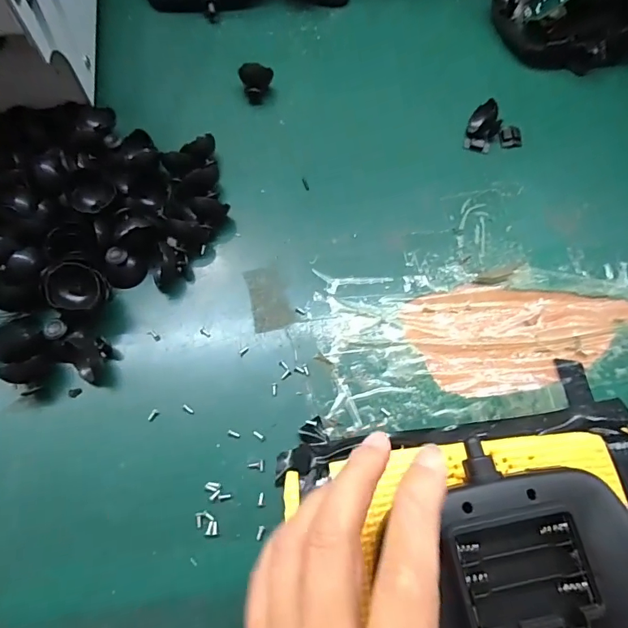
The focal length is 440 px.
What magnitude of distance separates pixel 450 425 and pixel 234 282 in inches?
6.24

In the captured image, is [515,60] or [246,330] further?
[515,60]

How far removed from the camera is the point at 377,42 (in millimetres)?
381

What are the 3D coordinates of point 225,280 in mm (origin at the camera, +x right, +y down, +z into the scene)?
(-58, -22, 285)

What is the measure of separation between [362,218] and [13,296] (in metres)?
0.225

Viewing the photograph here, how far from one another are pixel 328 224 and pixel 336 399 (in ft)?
0.405

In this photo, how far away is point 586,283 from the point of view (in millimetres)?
292

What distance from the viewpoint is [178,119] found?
0.338m

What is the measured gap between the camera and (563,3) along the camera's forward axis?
35.5 centimetres

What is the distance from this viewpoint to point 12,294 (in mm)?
260

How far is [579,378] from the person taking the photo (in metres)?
0.265

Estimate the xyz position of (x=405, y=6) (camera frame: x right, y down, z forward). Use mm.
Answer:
(84, -283, 404)

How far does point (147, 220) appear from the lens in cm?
27.1

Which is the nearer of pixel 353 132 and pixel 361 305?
pixel 361 305

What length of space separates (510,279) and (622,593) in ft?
0.577

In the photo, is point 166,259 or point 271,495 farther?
point 166,259

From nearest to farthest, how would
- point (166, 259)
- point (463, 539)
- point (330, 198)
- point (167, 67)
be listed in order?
point (463, 539), point (166, 259), point (330, 198), point (167, 67)

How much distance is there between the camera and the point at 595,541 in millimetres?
185

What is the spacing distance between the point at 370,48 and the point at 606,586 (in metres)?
0.399

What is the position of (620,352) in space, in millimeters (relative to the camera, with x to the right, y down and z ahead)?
(191, 24, 273)

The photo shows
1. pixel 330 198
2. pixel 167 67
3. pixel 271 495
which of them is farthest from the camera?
pixel 167 67

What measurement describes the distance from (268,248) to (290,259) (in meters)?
0.018

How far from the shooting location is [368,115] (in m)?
0.346
